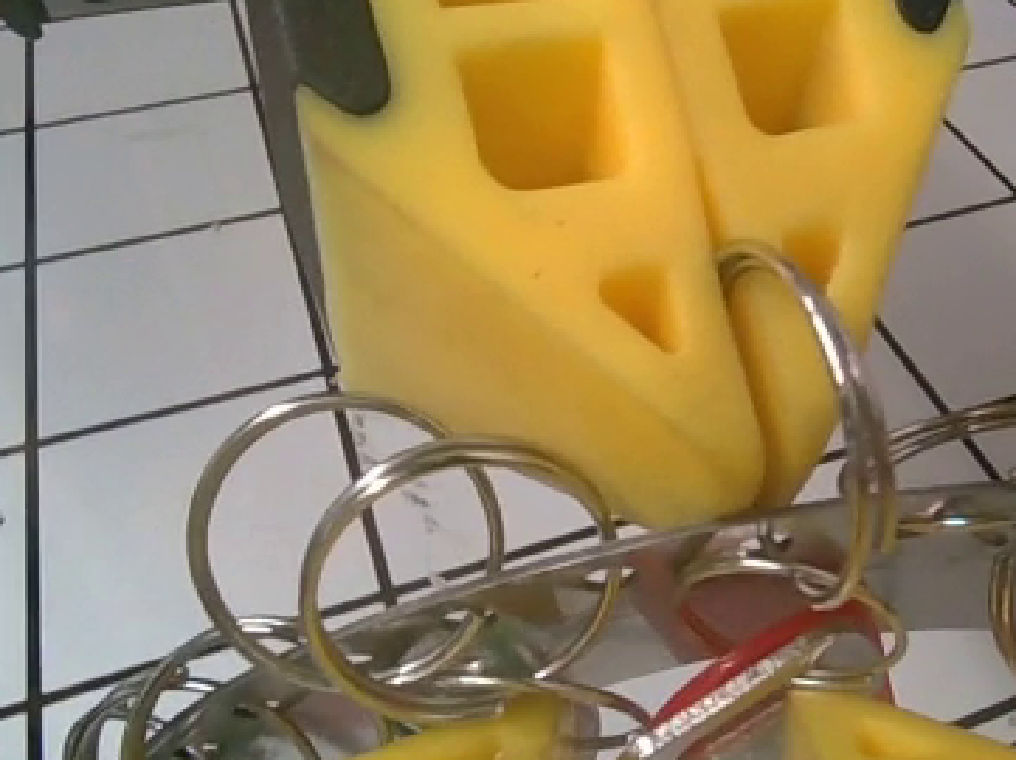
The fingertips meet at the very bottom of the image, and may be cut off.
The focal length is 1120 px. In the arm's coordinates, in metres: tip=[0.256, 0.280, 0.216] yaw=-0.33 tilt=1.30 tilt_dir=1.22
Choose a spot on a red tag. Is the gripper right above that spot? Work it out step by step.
Red tag: at (750, 646)
Where the gripper would land: (682, 751)
Error right in the image ~ 0.005 m
Error up in the image ~ 0.006 m
Image right, in the arm's axes = (cos(yaw), sin(yaw)) = (cos(-0.33), sin(-0.33)) = (0.946, -0.324)
Image up, in the arm's axes = (-sin(yaw), cos(yaw)) = (0.324, 0.946)
Move = error right * image right + error up * image up = 0.005 * (0.946, -0.324) + 0.006 * (0.324, 0.946) = (0.007, 0.004) m
Goal = tip + move = (0.256, 0.280) + (0.007, 0.004) = (0.263, 0.284) m
Length of the move = sqrt(0.007**2 + 0.004**2) = 0.008 m
Lined up (within 0.02 m)? 0.008 < 0.02, so yes
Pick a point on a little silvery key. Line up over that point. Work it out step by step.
Little silvery key: at (710, 713)
Where the gripper would land: (682, 751)
Error right in the image ~ 0.003 m
Error up in the image ~ 0.002 m
Image right, in the arm's axes = (cos(yaw), sin(yaw)) = (cos(-0.33), sin(-0.33)) = (0.946, -0.324)
Image up, in the arm's axes = (-sin(yaw), cos(yaw)) = (0.324, 0.946)
Move = error right * image right + error up * image up = 0.003 * (0.946, -0.324) + 0.002 * (0.324, 0.946) = (0.003, 0.001) m
Goal = tip + move = (0.256, 0.280) + (0.003, 0.001) = (0.259, 0.281) m
Length of the move = sqrt(0.003**2 + 0.001**2) = 0.003 m
Lined up already (within 0.02 m)? 0.003 < 0.02, so yes
